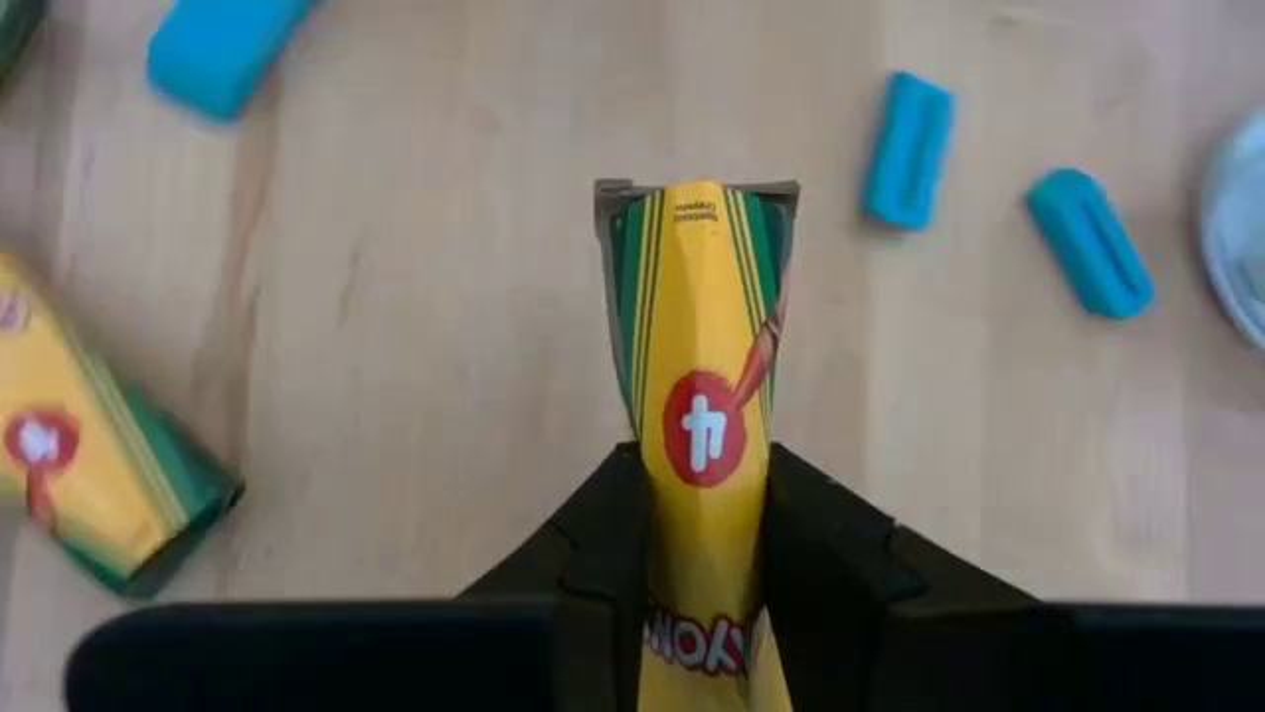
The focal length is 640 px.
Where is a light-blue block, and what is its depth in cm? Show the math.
Pixel: (912, 147)
Opposite edges: (877, 145), (943, 159)
Size in the image = √((943 − 877)² + (159 − 145)²) = 67 px
True size ≈ 2.3 cm
Distance = focal length × true size ÷ size in the image = 640 × 2.3 ÷ 67 = 22.0 cm
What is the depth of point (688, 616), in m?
0.084
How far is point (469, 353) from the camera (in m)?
0.186
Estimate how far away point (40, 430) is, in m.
0.142
